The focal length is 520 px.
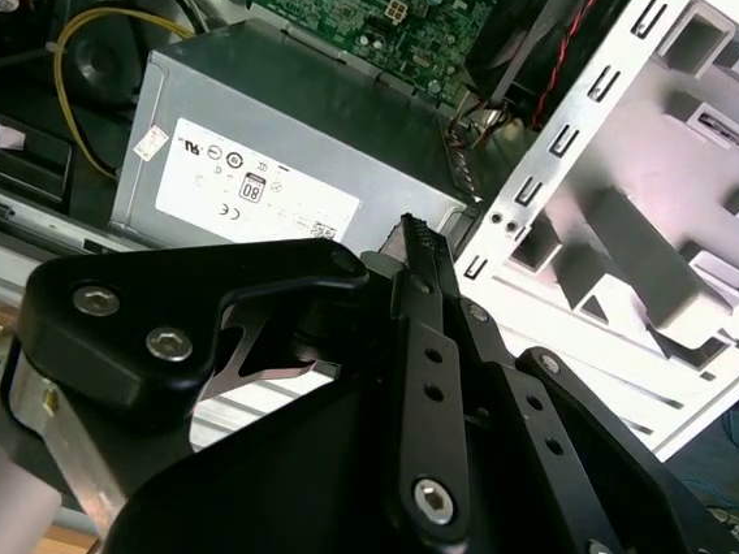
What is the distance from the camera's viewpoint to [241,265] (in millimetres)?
100

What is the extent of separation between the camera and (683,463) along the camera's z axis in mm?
1666

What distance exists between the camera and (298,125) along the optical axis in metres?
0.20

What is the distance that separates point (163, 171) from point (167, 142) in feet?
0.04

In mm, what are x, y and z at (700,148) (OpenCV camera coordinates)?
(224, -87, 342)

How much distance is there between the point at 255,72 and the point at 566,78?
0.13 metres

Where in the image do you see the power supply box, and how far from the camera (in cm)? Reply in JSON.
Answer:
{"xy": [289, 169], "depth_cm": 20.8}

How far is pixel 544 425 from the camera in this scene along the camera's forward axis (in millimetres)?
90

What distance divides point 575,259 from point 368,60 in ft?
0.69

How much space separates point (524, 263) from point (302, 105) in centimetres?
20.2

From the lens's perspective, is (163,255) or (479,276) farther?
(479,276)

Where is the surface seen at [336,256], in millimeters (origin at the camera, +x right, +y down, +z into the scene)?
(-7, -5, 118)

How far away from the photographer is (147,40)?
12.83 inches

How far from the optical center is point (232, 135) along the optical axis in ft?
0.66

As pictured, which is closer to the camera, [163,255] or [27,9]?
[163,255]

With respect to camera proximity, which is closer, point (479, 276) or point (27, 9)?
point (479, 276)

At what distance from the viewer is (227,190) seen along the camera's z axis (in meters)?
0.21

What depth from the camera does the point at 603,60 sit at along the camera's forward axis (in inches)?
6.52
